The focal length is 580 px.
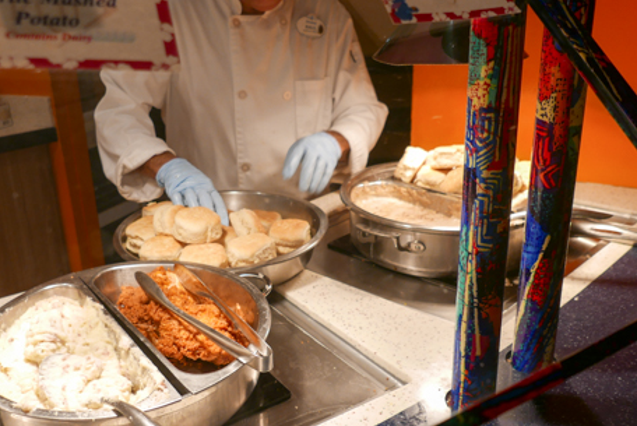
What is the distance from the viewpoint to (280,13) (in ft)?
2.06

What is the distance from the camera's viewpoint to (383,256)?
1.26 m

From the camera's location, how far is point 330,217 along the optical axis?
1.33m

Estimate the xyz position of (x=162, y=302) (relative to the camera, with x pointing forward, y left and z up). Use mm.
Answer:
(705, 194, -112)

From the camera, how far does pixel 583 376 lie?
1.08m

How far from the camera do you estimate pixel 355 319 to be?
1.10 meters

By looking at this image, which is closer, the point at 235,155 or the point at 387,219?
the point at 235,155

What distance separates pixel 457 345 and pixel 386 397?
135 millimetres

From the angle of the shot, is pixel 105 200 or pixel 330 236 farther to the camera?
pixel 330 236

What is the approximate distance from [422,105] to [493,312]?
12.2 inches

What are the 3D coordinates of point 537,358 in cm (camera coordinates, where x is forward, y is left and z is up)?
(104, -38, -25)

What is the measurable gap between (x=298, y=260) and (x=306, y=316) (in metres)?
0.12

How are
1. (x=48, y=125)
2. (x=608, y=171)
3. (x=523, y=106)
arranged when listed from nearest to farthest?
(x=48, y=125) → (x=523, y=106) → (x=608, y=171)

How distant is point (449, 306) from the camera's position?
1.15 m

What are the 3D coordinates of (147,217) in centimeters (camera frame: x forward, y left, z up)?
(61, 18, 0)

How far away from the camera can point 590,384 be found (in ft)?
3.49

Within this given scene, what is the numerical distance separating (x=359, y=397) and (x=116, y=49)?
25.5 inches

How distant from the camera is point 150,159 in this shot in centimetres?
55

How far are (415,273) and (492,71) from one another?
57 centimetres

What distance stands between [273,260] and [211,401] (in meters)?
0.32

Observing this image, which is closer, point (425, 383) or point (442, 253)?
point (425, 383)

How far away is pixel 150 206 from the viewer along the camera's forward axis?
1.96ft

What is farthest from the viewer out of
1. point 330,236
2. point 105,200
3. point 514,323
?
point 330,236
